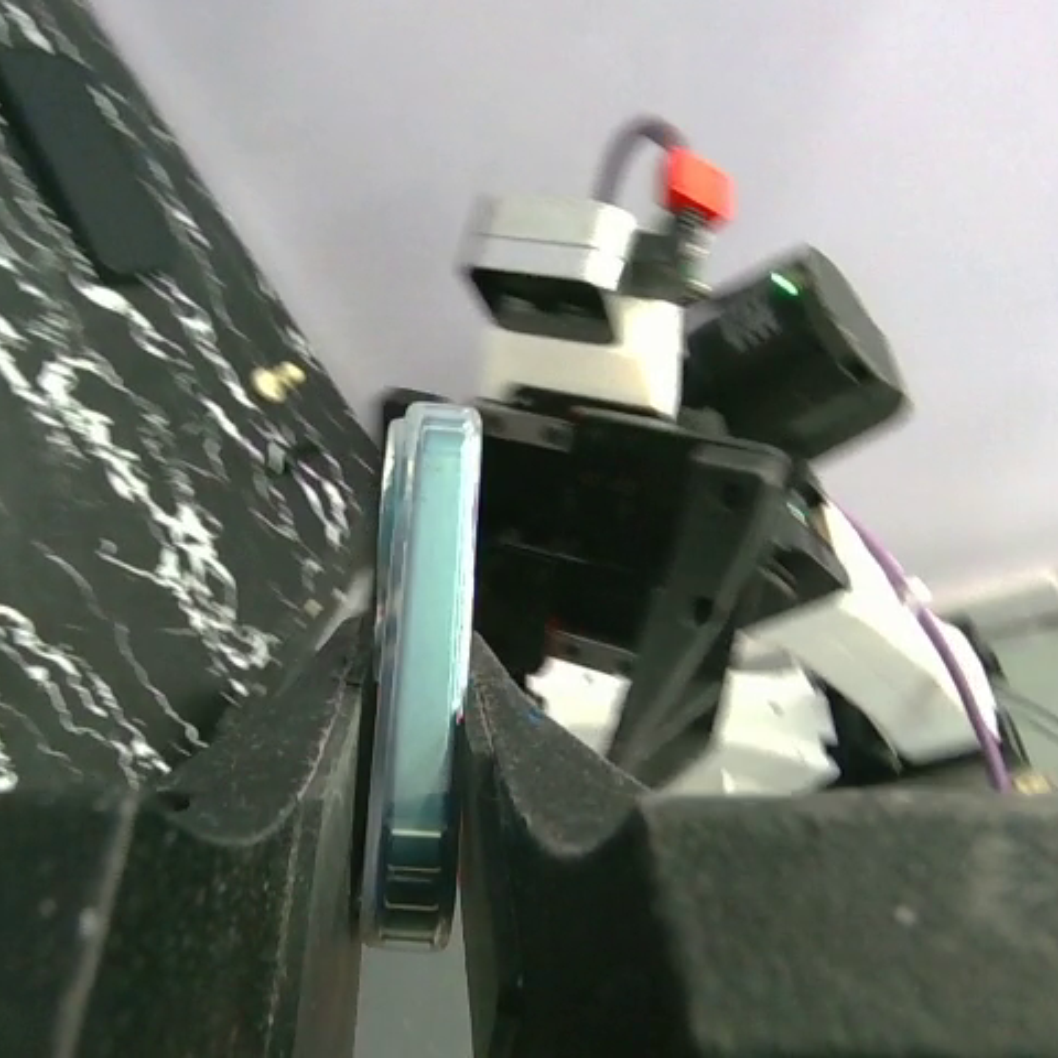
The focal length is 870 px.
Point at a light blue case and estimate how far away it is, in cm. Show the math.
Location: (426, 556)
Edges: (404, 946), (434, 405)
Size in pixels = √((434 - 404)² + (946 - 405)²) = 542 px
True size ≈ 7.0 cm
Depth = focal length · true size / size in pixels = 870 · 7.0 / 542 = 11.2 cm
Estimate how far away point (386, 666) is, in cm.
10.9
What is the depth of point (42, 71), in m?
0.538
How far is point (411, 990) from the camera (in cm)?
56.9
